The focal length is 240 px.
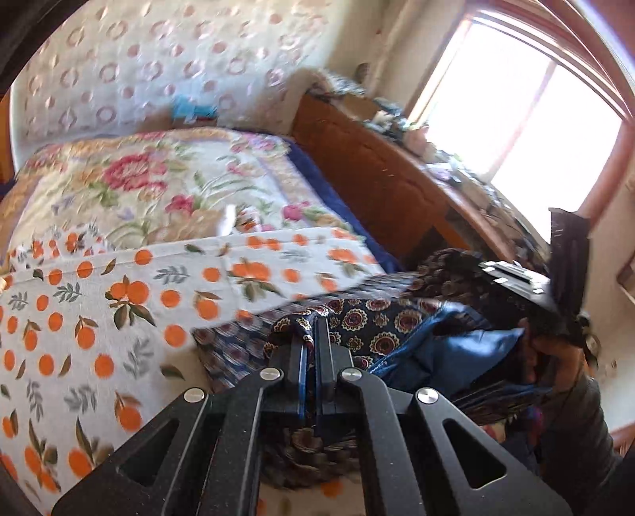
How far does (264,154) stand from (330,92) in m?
0.899

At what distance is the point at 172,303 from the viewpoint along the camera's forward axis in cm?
21.4

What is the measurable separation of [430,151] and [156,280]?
1.592 meters

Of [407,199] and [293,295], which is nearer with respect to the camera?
[293,295]

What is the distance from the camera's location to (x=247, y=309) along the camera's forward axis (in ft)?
0.805

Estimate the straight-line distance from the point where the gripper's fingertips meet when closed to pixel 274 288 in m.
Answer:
0.148

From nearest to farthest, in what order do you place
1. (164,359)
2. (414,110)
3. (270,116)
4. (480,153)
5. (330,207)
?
(164,359)
(330,207)
(480,153)
(414,110)
(270,116)

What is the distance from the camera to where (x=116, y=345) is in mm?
162

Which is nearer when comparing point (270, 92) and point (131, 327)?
point (131, 327)

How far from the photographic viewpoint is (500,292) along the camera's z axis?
17.3 cm

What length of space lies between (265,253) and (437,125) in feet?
5.652

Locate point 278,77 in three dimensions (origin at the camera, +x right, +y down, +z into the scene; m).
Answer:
(-0.237, -1.398, 1.402)

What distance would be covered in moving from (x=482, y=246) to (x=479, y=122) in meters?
0.908

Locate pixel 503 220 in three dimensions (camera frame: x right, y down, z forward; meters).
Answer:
(1.112, -0.269, 1.076)

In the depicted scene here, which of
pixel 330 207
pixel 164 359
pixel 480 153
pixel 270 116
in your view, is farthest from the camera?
pixel 270 116

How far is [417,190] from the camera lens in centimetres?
120.0

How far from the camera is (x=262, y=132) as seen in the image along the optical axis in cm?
171.5

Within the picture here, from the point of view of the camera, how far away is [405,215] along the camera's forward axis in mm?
1292

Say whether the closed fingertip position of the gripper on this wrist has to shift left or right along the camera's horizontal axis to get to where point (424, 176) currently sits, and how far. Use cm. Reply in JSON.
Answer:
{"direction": "right", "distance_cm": 60.9}

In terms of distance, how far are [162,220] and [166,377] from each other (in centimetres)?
54.4

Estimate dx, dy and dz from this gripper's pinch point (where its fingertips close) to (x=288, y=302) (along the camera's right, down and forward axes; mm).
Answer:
(-24, 3, 136)

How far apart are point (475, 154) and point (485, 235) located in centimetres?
69.5

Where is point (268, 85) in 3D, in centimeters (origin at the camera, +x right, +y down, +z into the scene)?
(-30.9, -133.5, 142.3)

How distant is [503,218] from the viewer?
1.074m

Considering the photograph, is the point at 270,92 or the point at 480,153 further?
the point at 270,92

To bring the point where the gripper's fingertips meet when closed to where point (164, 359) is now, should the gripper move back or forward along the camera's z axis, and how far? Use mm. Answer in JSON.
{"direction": "forward", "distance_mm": 46}

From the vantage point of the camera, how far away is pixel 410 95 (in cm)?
137.2
